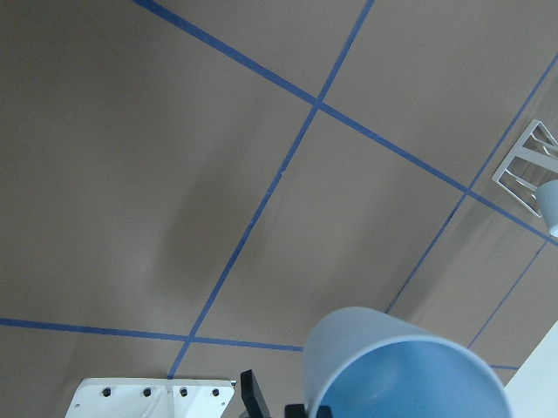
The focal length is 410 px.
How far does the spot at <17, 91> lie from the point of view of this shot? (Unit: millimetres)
382 millimeters
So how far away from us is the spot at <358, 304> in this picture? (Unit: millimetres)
767 millimeters
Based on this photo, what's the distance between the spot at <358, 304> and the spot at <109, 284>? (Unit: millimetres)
451 millimeters
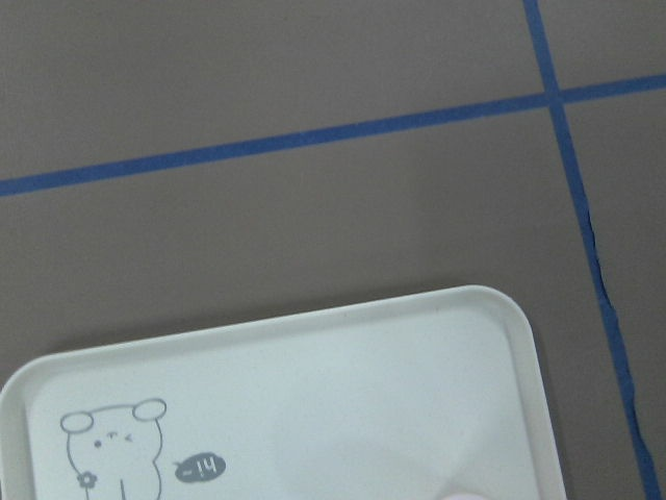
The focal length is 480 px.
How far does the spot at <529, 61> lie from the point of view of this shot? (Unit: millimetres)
320 millimeters
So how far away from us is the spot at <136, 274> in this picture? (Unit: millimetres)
293 millimeters
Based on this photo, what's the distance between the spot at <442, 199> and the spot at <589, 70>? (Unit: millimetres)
135 millimeters
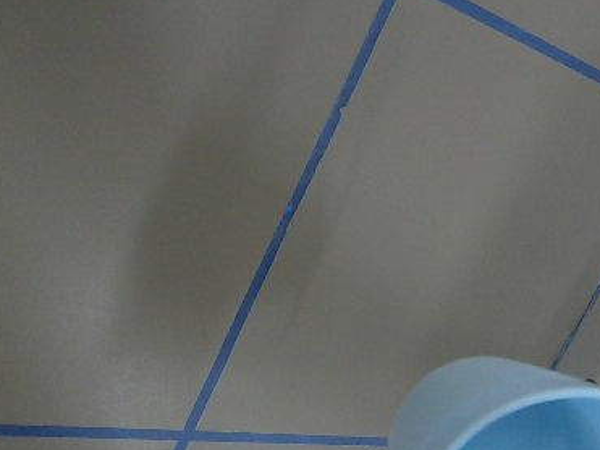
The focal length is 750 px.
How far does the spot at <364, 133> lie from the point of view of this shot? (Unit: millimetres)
572 millimeters
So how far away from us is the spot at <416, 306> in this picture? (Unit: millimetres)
670 millimeters
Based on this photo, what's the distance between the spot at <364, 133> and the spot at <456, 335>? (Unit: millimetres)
244 millimeters
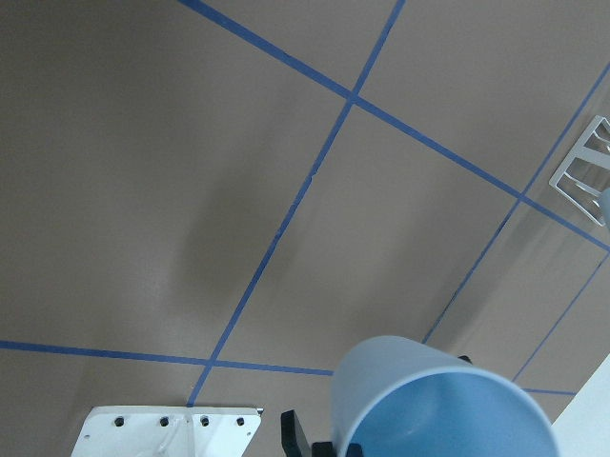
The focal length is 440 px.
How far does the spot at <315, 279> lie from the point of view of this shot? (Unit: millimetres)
622 millimeters
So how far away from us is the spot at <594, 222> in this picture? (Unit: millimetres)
876 millimeters
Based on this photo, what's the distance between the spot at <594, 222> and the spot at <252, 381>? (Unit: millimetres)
728 millimeters
